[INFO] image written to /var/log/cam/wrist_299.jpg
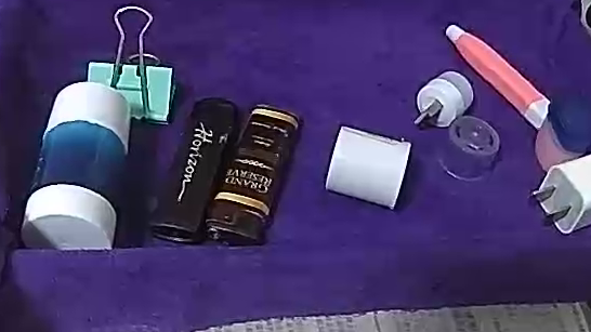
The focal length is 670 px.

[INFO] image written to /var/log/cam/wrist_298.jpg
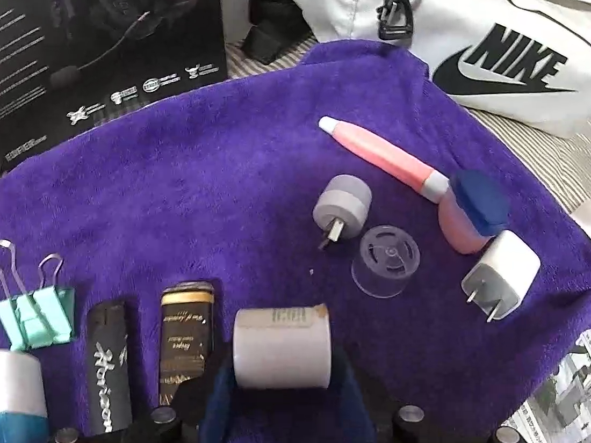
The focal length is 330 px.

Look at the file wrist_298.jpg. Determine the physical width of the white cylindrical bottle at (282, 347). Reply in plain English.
Side to side, the width of the white cylindrical bottle at (282, 347) is about 0.03 metres.
